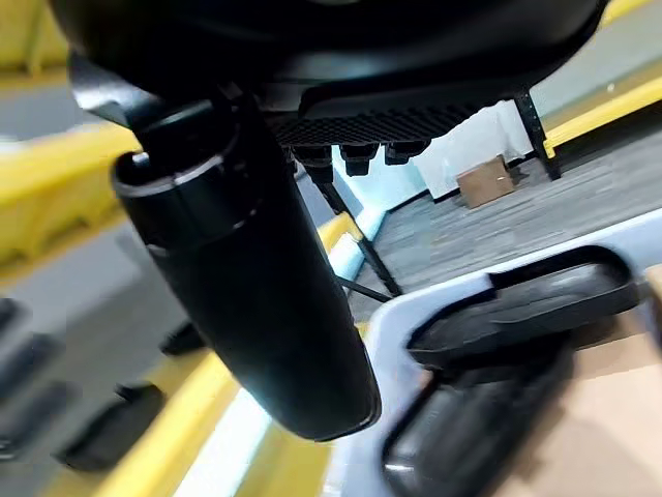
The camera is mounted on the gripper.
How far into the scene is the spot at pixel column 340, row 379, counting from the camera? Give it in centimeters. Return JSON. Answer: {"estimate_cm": 8.7}
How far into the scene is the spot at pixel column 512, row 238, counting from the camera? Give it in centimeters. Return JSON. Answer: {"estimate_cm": 134.6}
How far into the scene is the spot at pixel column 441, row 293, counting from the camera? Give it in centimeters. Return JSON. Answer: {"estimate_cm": 47.9}
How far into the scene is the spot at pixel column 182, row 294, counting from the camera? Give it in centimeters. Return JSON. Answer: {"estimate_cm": 6.6}
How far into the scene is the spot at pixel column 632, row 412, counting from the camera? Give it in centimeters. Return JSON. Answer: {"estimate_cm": 29.1}
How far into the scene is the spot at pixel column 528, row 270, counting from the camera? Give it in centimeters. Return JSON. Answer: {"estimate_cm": 41.3}
